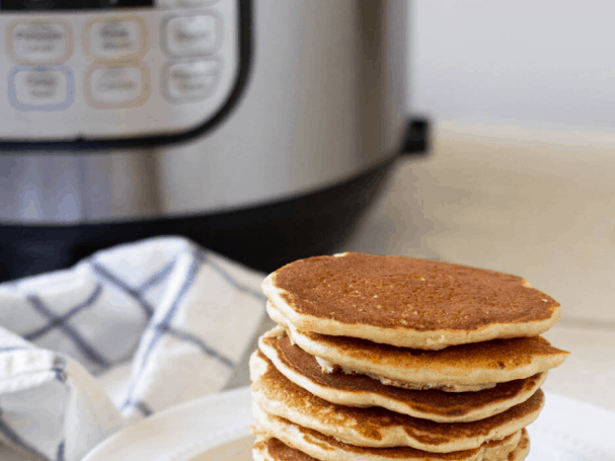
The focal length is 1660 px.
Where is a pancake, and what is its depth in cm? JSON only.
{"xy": [413, 361], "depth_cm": 54.1}
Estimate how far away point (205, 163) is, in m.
0.797
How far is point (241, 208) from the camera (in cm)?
81.3
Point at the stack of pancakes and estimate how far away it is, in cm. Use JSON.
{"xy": [395, 409], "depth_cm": 54.3}
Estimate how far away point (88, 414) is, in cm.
64.6
